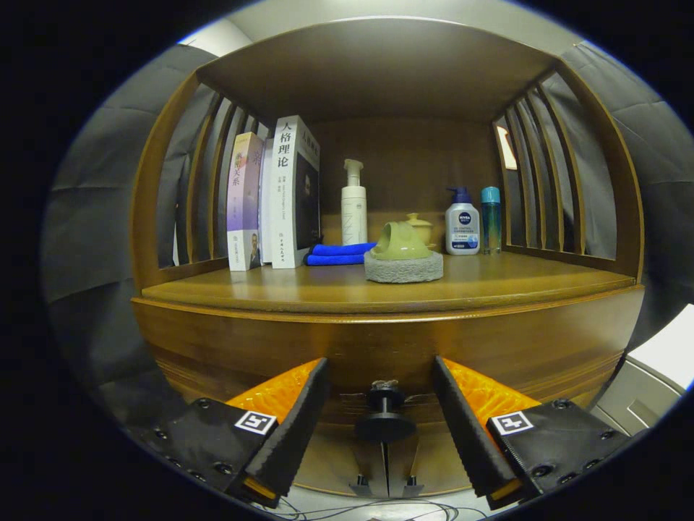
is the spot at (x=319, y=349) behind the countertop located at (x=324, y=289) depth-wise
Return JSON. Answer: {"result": false}
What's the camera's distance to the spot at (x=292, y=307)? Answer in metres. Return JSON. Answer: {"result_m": 0.154}
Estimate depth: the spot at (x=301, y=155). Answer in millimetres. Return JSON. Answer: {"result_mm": 335}
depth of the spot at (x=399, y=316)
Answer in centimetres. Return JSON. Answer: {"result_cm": 13.6}
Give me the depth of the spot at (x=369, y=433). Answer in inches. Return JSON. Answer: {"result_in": 4.0}
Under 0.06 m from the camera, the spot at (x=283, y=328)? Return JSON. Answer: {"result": false}
